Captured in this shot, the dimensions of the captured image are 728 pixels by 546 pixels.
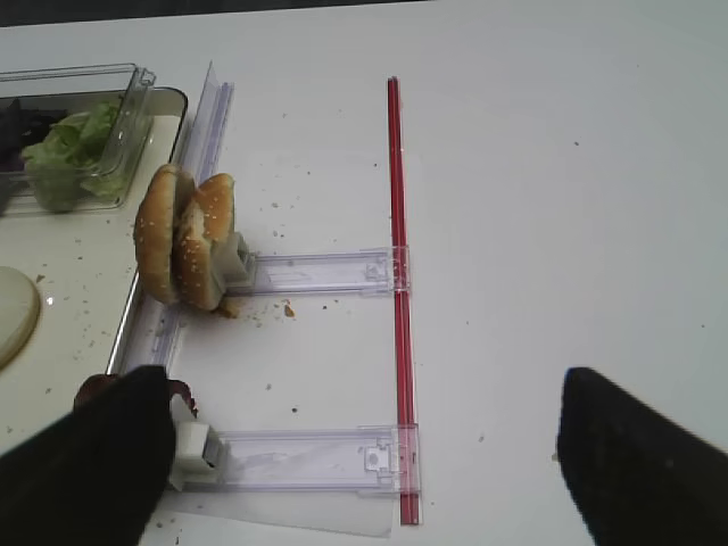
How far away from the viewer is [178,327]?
1.285 ft

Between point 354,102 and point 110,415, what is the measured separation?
46.8 centimetres

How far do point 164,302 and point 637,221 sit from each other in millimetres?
345

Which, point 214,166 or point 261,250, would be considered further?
point 214,166

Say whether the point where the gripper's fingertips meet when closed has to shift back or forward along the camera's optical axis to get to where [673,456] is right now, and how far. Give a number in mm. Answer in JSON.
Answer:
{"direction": "back", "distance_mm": 38}

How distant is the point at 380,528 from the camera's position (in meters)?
0.308

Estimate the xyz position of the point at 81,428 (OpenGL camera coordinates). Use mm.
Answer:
(-46, -28, -89)

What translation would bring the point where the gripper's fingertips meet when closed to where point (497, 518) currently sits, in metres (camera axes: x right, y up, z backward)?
(0.072, -0.112, -0.189)

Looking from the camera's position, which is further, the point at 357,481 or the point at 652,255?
the point at 652,255

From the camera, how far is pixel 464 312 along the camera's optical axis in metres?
0.386

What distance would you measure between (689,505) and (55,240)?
47.3 centimetres

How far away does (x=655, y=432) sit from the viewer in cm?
8.8

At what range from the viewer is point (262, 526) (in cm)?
31.3

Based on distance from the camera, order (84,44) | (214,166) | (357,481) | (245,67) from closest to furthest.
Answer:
(357,481)
(214,166)
(245,67)
(84,44)

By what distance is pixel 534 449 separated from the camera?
32.9cm

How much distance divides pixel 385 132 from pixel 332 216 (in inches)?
4.22

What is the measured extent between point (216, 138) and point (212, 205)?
18.3 centimetres

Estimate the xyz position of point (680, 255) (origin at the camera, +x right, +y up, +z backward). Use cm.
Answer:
(22.6, 0.0, -40.3)

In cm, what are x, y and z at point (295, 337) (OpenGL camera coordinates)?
(-5.0, -5.6, -38.2)

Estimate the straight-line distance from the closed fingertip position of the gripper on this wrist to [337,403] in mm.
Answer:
241

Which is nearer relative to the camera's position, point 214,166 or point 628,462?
point 628,462

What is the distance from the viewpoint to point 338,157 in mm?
485

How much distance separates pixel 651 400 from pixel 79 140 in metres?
0.473

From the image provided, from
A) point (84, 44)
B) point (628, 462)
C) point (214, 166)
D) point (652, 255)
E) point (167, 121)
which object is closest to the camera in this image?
point (628, 462)

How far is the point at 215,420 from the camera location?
1.148 ft

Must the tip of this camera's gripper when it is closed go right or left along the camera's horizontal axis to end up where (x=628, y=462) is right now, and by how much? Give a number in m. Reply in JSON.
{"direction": "right", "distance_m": 0.043}

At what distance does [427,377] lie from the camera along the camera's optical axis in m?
0.359
